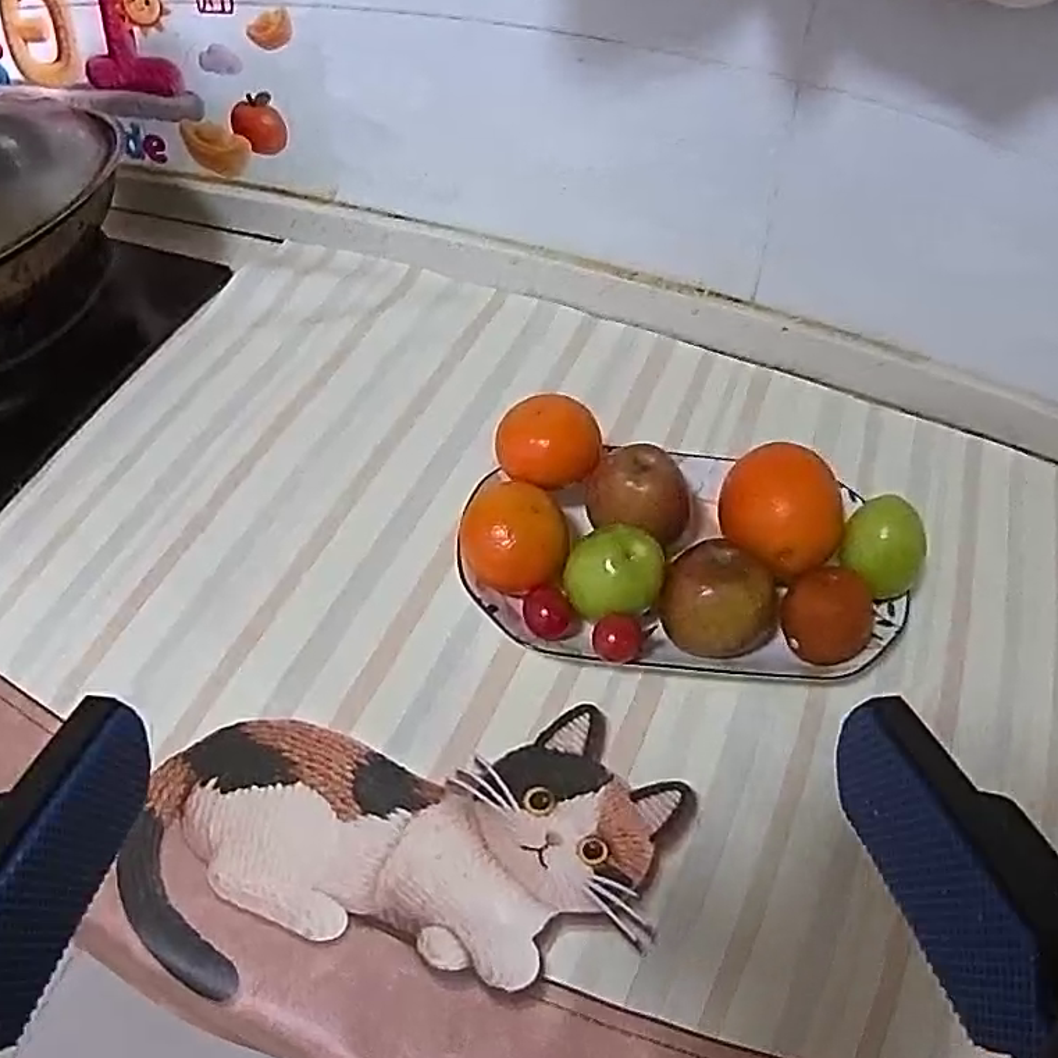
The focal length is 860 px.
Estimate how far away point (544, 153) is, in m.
0.610
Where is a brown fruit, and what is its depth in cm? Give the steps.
Location: (718, 599)
Edge pixels: (659, 598), (775, 598)
Span in pixels = 775 − 659 = 116 px
Actual span ≈ 6.3 cm
Distance = focal length × actual span ÷ span in pixels = 860 × 6.3 ÷ 116 = 46.7 cm
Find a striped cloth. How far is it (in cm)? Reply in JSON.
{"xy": [239, 542], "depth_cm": 53.0}
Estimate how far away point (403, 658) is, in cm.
47.5
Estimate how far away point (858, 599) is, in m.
0.428
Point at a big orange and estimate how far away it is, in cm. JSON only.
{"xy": [779, 505], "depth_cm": 45.5}
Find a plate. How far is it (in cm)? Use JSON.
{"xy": [772, 662], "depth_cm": 45.5}
